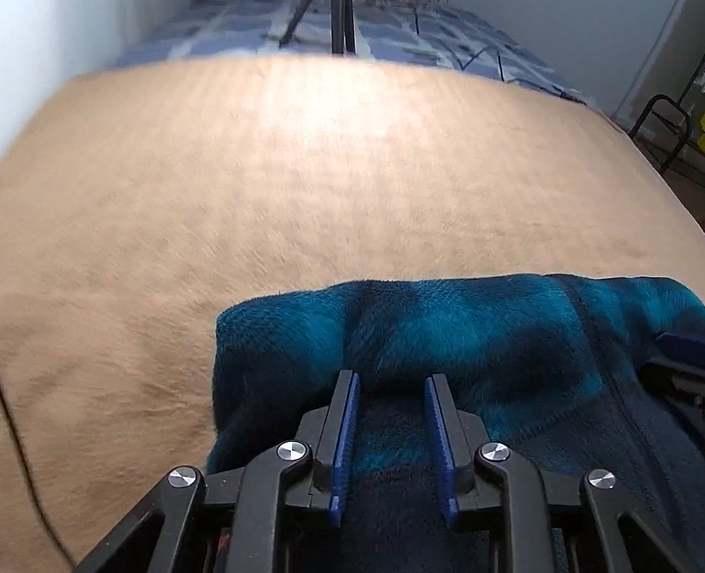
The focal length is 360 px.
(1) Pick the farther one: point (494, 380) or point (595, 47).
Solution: point (595, 47)
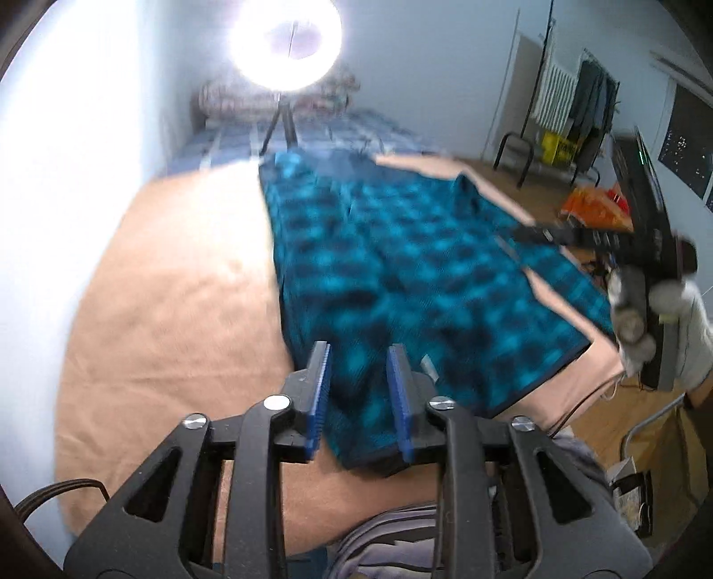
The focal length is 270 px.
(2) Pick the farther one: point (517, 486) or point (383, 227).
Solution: point (383, 227)
